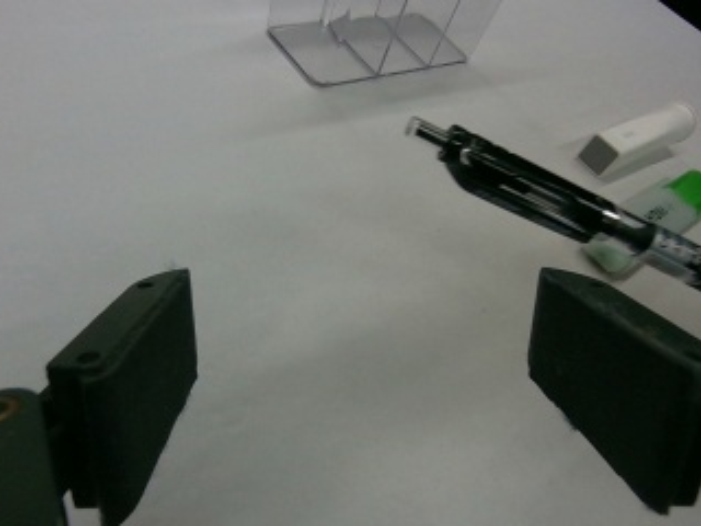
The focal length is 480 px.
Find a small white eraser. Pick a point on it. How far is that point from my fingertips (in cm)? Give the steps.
Where the fingertips would meet: pixel (369, 290), depth ≈ 11.2 cm
Small white eraser: pixel (647, 134), depth ≈ 27.3 cm
Ahead = object depth - fingertip depth = 27.3 - 11.2 = 16.1 cm
Right of the fingertips ≈ 17.7 cm
Down from the fingertips ≈ -8.1 cm
Distance = √(ahead² + right² + down²) = √(16.1² + 17.7² + (-8.1)²) = 25.3 cm
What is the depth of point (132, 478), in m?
0.071
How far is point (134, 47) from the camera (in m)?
0.236
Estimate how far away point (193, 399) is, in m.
0.144
